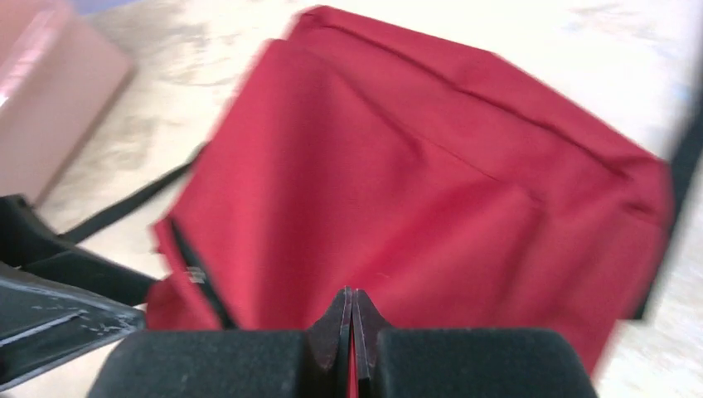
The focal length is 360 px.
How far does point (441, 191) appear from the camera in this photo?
241mm

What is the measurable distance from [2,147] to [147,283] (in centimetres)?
33.9

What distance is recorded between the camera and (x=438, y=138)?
255mm

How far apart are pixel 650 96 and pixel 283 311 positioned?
32.2 centimetres

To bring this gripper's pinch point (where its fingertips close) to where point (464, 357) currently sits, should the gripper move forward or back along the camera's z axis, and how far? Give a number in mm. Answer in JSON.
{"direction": "back", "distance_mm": 113}

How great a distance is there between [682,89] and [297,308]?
0.33 m

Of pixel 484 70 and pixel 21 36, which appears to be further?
pixel 21 36

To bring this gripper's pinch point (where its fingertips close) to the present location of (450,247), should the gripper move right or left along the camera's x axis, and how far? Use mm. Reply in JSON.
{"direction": "right", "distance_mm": 54}

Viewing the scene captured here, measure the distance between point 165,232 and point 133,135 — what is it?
0.33m

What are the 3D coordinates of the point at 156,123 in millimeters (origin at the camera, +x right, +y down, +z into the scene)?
(-267, -105, 473)

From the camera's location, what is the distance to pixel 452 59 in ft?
0.85

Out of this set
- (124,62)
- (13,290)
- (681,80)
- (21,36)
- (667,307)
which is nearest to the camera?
(13,290)

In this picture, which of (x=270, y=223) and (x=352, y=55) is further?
(x=352, y=55)

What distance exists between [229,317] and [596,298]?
0.694 ft

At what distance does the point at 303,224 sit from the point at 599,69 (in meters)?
0.28

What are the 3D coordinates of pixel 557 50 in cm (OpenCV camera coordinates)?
(17.8, -13.6, 31.8)

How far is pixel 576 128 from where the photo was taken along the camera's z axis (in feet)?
0.74

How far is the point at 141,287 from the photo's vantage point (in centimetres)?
27.2

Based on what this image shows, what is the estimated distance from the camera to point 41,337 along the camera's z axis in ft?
0.66

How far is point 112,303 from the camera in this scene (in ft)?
0.71

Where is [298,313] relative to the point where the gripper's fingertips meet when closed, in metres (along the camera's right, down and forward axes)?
(-0.033, 0.030, 0.068)

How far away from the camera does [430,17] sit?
37.4 cm

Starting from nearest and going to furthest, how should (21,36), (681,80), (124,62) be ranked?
(681,80)
(21,36)
(124,62)

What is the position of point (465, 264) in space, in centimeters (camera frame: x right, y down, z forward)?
(6.0, 3.4, 20.0)

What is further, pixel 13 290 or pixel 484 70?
pixel 484 70

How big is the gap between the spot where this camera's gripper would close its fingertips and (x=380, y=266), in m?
0.07

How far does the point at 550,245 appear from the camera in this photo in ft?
0.68
